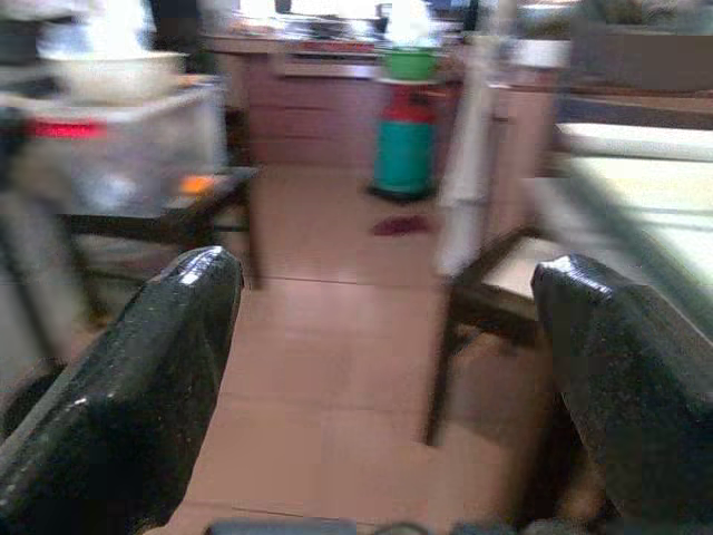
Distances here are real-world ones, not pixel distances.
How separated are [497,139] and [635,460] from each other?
1.12m

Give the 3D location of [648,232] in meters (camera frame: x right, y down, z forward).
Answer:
(0.172, -0.017, 0.266)

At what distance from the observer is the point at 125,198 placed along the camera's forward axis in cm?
105.5

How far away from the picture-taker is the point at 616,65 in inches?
34.33

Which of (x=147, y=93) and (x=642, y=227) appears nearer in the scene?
(x=642, y=227)

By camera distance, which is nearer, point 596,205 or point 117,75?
point 596,205

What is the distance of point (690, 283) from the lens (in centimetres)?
22.2

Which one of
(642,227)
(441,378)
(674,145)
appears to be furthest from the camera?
(441,378)

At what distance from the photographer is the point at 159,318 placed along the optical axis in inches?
2.66

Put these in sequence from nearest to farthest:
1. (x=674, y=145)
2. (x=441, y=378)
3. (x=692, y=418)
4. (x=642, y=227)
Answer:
(x=692, y=418) → (x=642, y=227) → (x=674, y=145) → (x=441, y=378)

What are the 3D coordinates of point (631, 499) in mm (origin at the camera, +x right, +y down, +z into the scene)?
(43, 37, 70)

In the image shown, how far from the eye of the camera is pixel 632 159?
341 mm

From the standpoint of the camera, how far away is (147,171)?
1014mm

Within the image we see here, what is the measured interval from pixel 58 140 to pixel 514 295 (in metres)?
0.99

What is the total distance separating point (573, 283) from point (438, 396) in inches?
35.85

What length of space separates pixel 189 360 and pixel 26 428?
0.070 feet

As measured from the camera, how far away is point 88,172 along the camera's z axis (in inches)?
40.48

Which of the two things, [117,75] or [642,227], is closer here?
[642,227]

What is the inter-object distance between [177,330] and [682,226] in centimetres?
30.2

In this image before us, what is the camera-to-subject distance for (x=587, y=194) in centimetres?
34.3

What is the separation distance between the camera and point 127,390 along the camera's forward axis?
0.188 ft

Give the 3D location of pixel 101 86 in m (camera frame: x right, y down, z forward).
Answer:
(-0.548, -0.377, 0.973)

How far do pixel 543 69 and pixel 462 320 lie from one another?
0.61 meters
